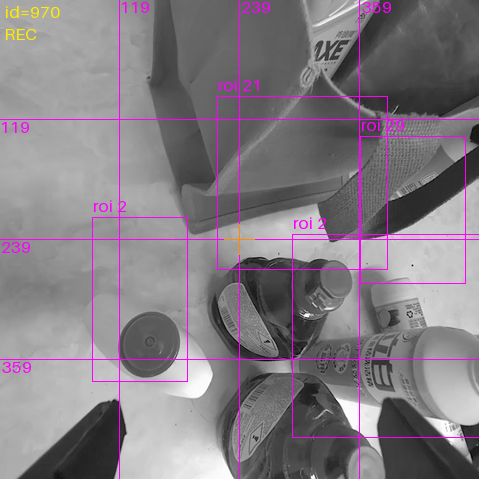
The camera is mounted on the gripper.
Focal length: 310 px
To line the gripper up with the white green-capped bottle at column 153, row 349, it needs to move 44 mm to the left.
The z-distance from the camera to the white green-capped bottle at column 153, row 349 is 143 mm.
